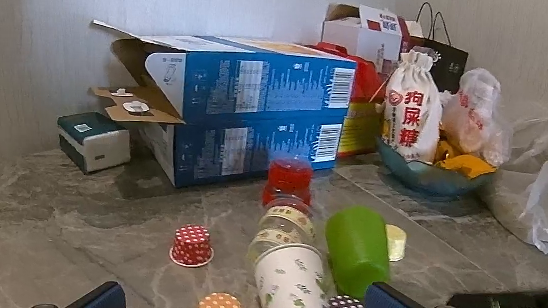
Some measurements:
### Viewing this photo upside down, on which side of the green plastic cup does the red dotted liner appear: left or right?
Right

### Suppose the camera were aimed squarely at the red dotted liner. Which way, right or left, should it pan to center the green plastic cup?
Right

